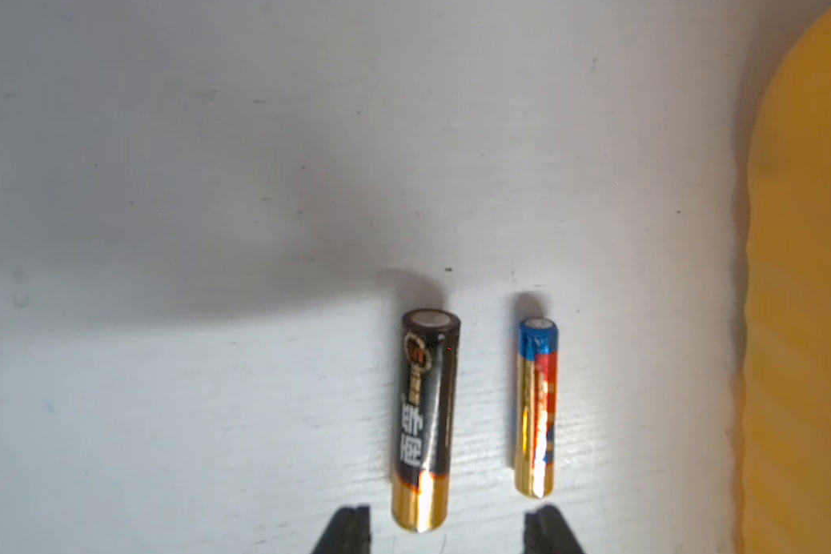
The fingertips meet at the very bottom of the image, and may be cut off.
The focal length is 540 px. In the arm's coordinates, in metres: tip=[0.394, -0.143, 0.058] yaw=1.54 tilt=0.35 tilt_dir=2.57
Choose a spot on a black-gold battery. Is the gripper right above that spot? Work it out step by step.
Black-gold battery: at (427, 427)
Going straight down, the gripper lands at: (427, 434)
Offset right in the image ≈ 0.000 m
Offset up in the image ≈ 0.002 m
Image right, in the arm's axes = (cos(yaw), sin(yaw)) = (cos(1.54), sin(1.54)) = (0.031, 1.000)
Image up, in the arm's axes = (-sin(yaw), cos(yaw)) = (-1.000, 0.031)
Move = offset right × image right + offset up × image up = 0.000 × (0.031, 1.000) + 0.002 × (-1.000, 0.031) = (-0.002, 0.000) m
New position = tip + move = (0.394, -0.143) + (-0.002, 0.000) = (0.392, -0.143) m
Length of the move = √((-0.002)² + 0.000²) = 0.002 m
Lined up (within 0.02 m)? 0.002 < 0.02, so yes
